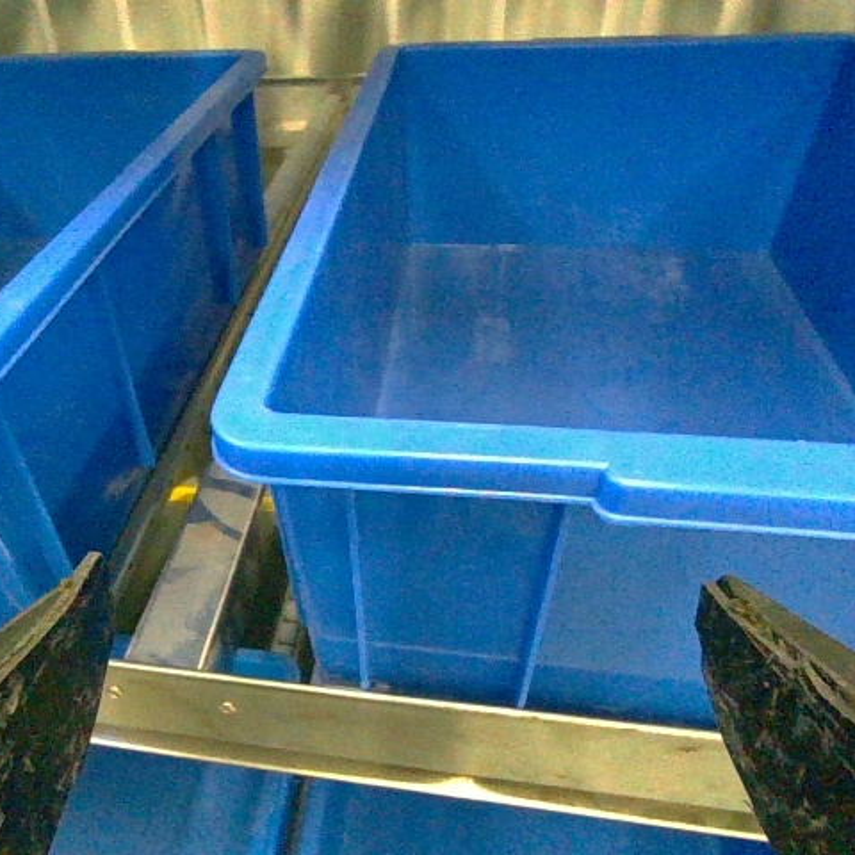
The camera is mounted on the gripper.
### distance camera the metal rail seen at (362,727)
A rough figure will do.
Approx. 32 cm

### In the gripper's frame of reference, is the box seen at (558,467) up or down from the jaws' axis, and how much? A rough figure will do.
4 cm down

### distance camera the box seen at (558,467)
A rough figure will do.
Approx. 20 cm

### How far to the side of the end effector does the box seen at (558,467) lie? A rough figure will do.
5 cm right

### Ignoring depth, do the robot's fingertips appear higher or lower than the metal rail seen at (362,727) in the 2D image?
Higher

